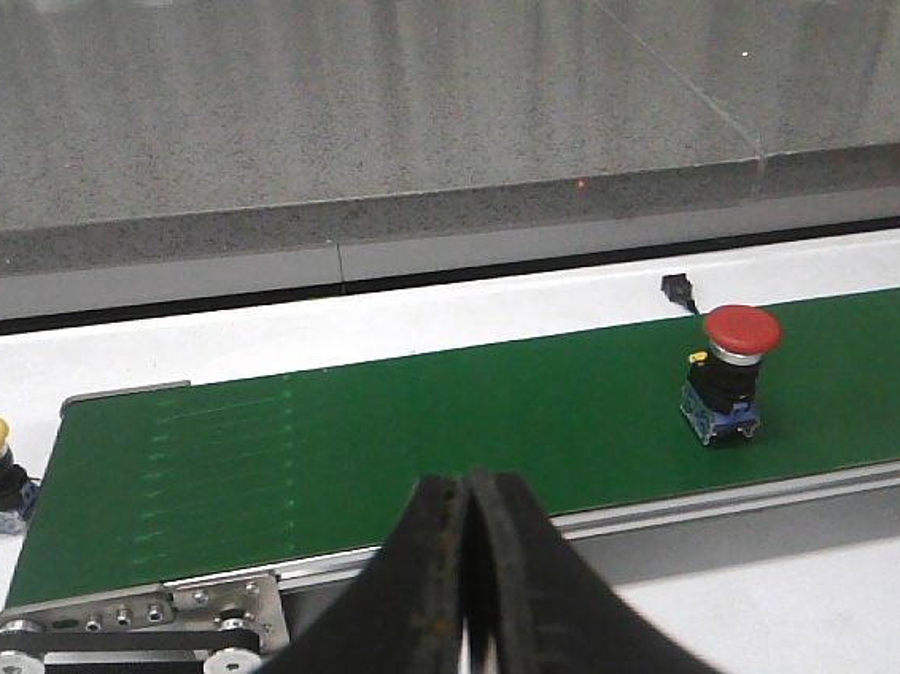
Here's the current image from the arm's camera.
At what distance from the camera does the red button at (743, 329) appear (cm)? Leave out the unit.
40.5
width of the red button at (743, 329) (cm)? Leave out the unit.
3.7
